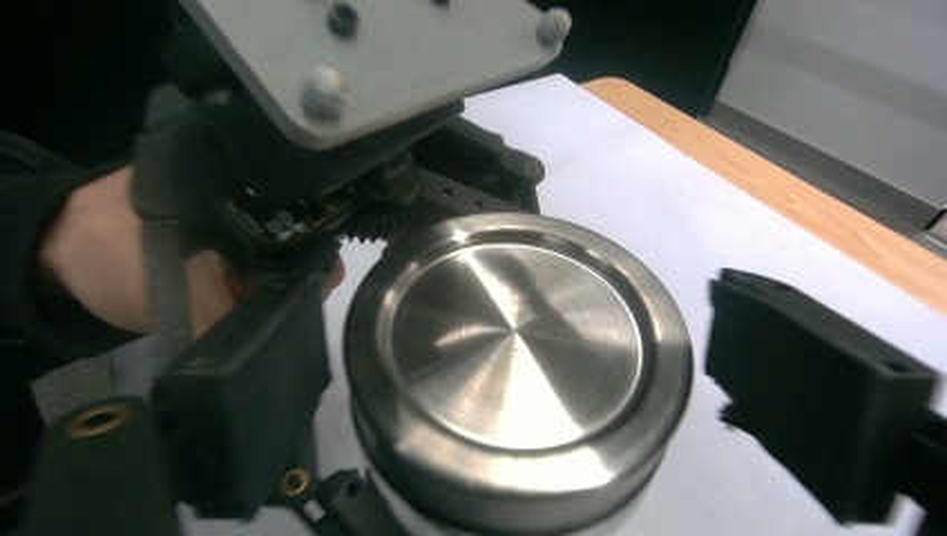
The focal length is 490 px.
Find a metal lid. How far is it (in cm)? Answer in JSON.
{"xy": [517, 347], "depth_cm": 8.6}
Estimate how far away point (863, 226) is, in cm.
44.0
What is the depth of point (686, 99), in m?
1.69
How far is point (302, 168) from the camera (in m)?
0.07
